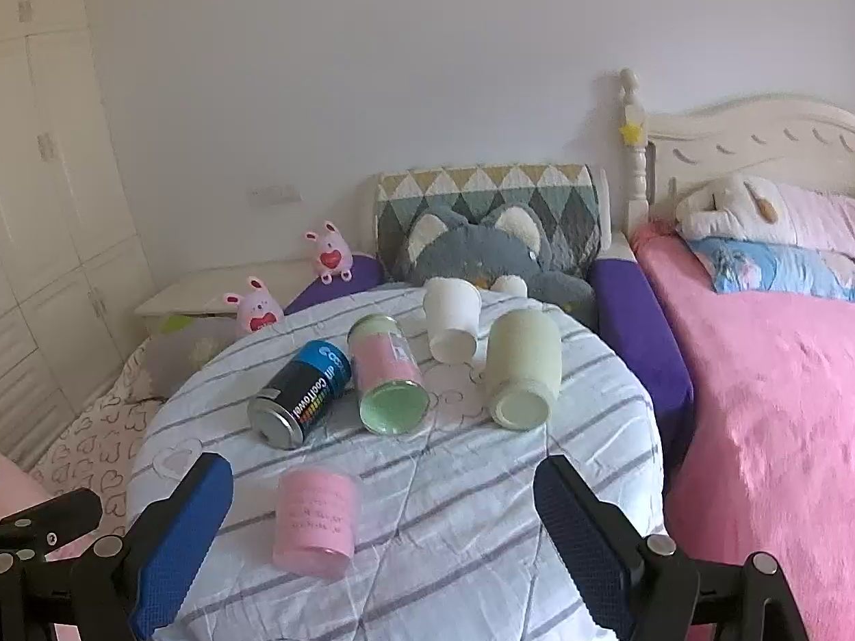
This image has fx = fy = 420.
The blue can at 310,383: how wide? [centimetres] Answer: Around 6.2 cm, I'd say.
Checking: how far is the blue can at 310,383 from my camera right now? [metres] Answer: The blue can at 310,383 sits about 0.403 m away.
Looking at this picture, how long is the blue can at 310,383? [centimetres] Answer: Looks like 12.0 cm.
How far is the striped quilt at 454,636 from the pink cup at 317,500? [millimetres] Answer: Somewhere around 132 mm.
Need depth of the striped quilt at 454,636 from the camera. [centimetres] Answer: Estimated at 21.5 cm.
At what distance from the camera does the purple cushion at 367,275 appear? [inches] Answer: 46.6 in or so.
